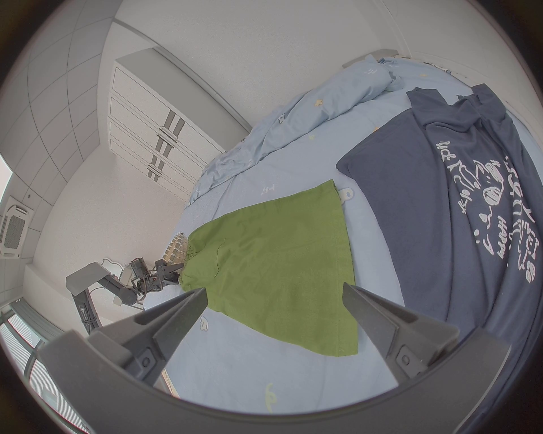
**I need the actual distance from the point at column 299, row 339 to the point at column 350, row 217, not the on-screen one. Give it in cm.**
19.1 cm

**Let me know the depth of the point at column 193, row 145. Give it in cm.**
128.4 cm

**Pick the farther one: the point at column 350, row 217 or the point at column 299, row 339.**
The point at column 350, row 217

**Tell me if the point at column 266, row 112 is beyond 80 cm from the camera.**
Yes

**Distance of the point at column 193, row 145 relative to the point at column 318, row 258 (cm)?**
158.3 cm

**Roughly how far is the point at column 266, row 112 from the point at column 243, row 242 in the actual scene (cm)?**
155.9 cm

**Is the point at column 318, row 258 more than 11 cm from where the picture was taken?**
Yes

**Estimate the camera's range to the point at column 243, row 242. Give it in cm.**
32.2 cm

